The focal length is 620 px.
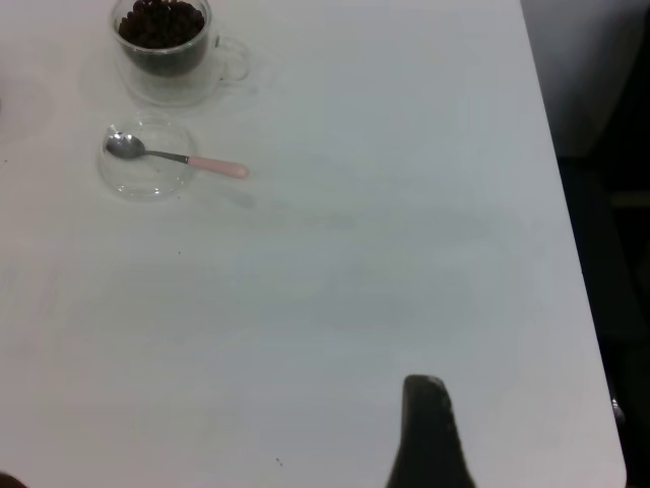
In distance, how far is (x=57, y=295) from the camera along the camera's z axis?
1.622 ft

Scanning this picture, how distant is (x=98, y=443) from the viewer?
1.450 ft

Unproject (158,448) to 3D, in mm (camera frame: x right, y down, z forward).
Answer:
(-114, 141, 442)

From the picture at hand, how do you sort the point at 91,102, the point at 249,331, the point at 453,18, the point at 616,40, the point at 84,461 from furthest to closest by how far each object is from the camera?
the point at 616,40, the point at 453,18, the point at 91,102, the point at 249,331, the point at 84,461

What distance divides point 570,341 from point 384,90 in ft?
0.96

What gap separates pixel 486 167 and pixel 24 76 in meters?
0.45

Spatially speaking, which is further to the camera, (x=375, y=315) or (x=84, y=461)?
(x=375, y=315)

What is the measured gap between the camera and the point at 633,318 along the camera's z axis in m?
0.72

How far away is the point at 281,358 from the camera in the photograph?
18.82 inches

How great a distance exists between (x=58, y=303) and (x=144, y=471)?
151mm

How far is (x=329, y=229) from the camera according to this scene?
0.54 m

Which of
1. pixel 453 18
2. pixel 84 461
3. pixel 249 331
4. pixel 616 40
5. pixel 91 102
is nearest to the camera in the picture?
pixel 84 461

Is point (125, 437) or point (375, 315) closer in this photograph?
point (125, 437)

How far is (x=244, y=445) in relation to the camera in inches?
17.55

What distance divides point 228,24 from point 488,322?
402mm

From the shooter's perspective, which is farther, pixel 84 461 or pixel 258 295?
pixel 258 295

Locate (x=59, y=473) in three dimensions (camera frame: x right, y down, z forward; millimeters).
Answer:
(-180, 154, 431)

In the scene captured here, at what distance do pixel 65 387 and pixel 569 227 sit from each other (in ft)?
1.42

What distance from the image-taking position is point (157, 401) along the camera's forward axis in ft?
1.50

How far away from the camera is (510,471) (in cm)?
44.5

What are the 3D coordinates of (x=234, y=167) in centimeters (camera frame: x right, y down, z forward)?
(-7.7, -7.5, 55.8)

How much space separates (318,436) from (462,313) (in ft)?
0.50

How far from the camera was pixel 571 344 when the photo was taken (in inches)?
19.45
